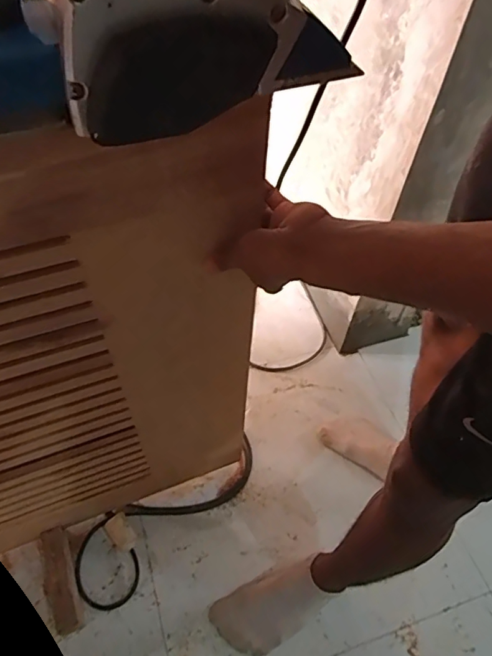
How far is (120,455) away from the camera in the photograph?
755mm

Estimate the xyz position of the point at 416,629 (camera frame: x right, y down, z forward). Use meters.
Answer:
(0.299, 0.529, 0.847)

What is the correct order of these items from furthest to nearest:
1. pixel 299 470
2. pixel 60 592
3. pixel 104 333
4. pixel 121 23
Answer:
1. pixel 299 470
2. pixel 60 592
3. pixel 104 333
4. pixel 121 23

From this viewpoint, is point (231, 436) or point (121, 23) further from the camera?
point (231, 436)

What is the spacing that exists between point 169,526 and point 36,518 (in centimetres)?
24.4

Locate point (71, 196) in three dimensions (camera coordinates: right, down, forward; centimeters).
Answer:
(-13.7, -10.3, 37.8)

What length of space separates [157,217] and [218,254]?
0.077m

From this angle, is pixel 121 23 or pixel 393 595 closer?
pixel 121 23

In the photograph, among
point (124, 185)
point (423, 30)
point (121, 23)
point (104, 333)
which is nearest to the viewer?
point (121, 23)

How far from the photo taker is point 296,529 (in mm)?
939

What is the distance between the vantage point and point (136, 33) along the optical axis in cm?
27.2

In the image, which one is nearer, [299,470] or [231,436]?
[231,436]

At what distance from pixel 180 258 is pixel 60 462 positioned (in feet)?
1.329

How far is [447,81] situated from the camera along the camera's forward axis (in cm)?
67.1

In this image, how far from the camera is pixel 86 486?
2.627 ft

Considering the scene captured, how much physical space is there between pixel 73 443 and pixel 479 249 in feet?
1.878

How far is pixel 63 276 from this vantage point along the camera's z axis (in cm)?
43.4

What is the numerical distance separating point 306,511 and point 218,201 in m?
0.729

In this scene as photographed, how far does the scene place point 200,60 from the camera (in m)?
0.290

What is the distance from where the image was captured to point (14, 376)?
511 mm

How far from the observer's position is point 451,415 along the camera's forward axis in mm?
477

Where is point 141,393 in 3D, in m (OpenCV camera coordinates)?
(-0.137, 0.086, 0.634)

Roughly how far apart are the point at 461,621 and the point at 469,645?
0.039 m
